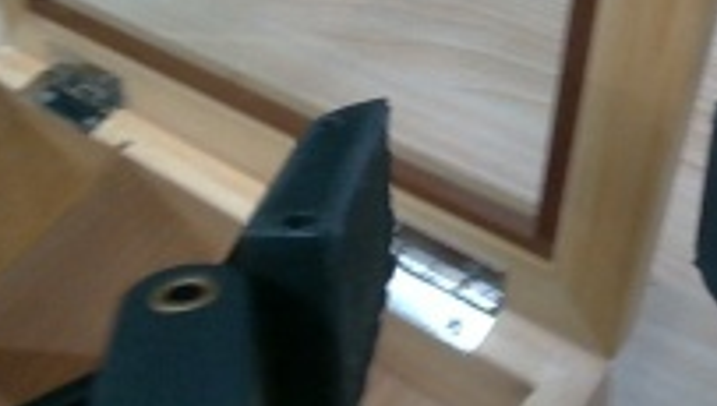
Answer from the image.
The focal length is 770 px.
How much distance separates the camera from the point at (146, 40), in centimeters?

About 23.7 cm

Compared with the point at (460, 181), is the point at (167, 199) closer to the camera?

No

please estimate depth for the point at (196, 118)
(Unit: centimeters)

About 22.1 cm

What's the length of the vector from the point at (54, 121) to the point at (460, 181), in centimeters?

About 14.6 cm

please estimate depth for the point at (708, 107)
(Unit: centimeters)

About 27.7 cm

